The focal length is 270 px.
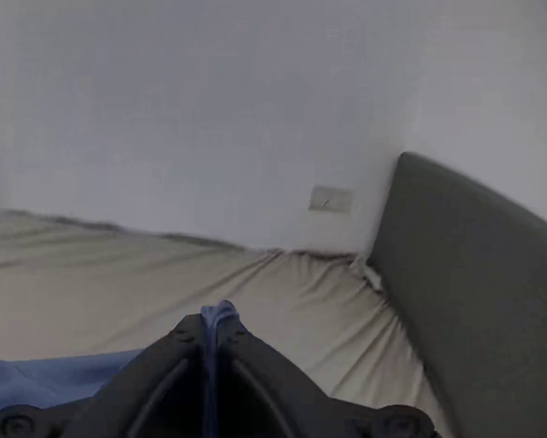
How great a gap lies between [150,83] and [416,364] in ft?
4.301

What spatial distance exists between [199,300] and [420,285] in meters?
0.721

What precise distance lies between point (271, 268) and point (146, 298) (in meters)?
0.483

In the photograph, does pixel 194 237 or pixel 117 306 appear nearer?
pixel 117 306

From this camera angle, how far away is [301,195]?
1.091m

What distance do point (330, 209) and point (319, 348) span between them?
0.585 meters

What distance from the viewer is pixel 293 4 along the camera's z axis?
778mm

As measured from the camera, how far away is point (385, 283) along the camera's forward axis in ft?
3.338

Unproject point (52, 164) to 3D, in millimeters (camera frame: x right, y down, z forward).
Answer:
(-988, -251, 911)

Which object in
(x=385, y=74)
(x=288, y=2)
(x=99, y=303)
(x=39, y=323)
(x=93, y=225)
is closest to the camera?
(x=39, y=323)

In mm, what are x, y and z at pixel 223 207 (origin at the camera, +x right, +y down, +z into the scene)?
(-202, -47, 1081)

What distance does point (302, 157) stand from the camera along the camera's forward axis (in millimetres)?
1027

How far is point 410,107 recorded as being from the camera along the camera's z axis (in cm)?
97.2

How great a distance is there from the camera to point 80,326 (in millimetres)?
566

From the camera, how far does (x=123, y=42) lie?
758 mm

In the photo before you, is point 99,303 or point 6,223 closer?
point 99,303

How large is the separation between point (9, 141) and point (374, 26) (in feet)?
5.670

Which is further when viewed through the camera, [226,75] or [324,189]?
[324,189]

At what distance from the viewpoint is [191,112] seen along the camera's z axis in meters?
0.911

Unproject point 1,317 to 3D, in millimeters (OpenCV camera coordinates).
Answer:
(-763, 311, 459)

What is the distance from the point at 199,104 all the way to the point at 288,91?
331 millimetres

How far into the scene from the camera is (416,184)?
2.959 ft

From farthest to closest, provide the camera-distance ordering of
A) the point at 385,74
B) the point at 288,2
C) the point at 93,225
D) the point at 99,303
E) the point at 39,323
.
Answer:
the point at 93,225, the point at 385,74, the point at 288,2, the point at 99,303, the point at 39,323
